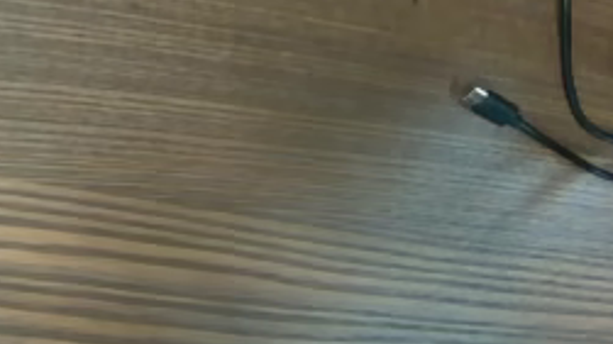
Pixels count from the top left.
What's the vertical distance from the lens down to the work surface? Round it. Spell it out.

Twenty-six centimetres.

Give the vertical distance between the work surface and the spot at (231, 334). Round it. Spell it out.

Zero centimetres.

